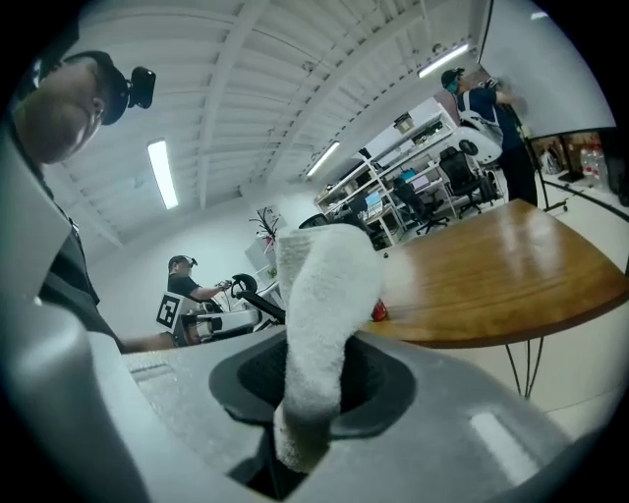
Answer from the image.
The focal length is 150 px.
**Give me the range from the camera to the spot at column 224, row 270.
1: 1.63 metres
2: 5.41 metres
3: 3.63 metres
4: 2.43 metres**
4: 2.43 metres

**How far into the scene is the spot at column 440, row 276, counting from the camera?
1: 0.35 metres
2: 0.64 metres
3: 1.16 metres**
1: 0.35 metres

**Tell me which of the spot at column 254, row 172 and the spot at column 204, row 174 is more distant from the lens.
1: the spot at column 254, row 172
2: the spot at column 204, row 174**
1: the spot at column 254, row 172

